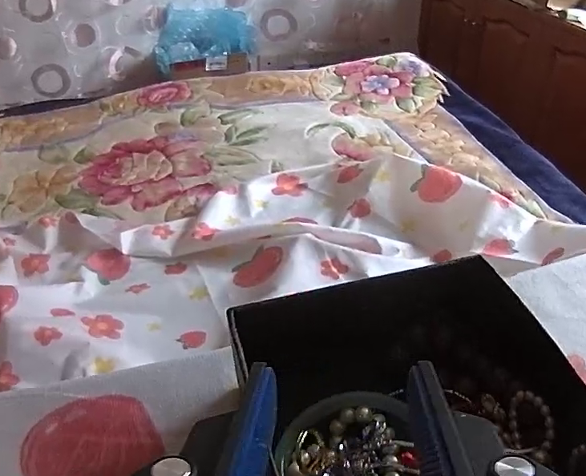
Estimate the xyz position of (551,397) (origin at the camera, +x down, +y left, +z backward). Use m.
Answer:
(0.069, -0.110, -0.184)

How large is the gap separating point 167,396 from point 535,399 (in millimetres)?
175

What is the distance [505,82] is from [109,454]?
1818 millimetres

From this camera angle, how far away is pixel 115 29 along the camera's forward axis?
169.3 cm

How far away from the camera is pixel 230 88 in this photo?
47.73 inches

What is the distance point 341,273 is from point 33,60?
1.641 m

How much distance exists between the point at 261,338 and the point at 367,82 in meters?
1.160

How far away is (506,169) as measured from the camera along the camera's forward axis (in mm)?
954

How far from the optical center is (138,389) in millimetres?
237

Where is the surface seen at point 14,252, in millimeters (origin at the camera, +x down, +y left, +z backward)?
(20, 463, -723)

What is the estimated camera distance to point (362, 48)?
6.663 ft

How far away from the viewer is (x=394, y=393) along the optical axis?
8.79 inches

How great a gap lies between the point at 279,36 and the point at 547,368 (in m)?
1.941

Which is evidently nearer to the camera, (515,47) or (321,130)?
(321,130)

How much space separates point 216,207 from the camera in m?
0.810

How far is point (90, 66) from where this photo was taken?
68.22 inches

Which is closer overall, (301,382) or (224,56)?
(301,382)

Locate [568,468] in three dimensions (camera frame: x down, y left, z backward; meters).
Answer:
(0.098, -0.114, -0.168)

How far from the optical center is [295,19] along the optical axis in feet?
6.180

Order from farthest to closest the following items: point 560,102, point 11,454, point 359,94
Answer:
point 560,102 > point 359,94 > point 11,454

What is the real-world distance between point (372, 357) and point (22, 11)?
188.6 centimetres

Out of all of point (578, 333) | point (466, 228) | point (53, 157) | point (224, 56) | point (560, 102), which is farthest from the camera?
point (224, 56)

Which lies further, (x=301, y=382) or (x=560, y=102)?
(x=560, y=102)
